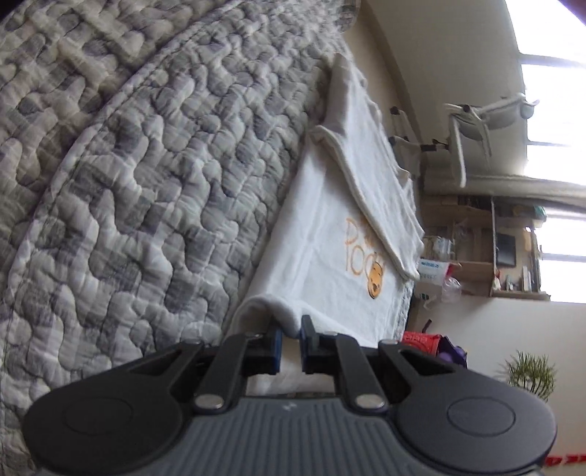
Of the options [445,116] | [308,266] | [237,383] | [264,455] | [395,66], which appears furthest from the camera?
[395,66]

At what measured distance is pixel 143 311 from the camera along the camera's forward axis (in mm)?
123

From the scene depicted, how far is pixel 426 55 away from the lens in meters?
1.365

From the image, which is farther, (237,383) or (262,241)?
(262,241)

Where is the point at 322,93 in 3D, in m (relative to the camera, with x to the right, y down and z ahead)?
(0.033, -0.158, 0.228)

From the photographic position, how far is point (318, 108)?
0.226 m

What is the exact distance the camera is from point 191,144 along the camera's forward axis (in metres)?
0.137

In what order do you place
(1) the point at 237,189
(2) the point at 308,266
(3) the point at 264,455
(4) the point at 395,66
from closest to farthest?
(3) the point at 264,455, (1) the point at 237,189, (2) the point at 308,266, (4) the point at 395,66

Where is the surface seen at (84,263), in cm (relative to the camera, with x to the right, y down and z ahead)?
(-9.3, 0.2, 10.0)

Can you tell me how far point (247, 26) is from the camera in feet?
0.503

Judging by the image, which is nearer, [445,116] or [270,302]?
[270,302]

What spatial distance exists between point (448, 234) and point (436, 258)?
443 millimetres

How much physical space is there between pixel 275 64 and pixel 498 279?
234.7 centimetres

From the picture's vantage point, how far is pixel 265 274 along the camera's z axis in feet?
0.585

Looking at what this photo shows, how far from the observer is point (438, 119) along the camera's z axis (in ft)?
5.773

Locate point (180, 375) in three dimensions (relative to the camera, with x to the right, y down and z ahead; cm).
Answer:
(-3.1, 3.4, 7.0)

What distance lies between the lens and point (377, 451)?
0.043 meters

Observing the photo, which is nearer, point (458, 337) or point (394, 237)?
point (394, 237)

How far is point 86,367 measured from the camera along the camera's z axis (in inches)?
3.83

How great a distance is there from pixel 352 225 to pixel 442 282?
1.697 meters

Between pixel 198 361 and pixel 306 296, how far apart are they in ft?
0.495

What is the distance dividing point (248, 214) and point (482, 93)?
7.336 feet

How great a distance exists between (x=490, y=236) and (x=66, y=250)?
2.678 meters
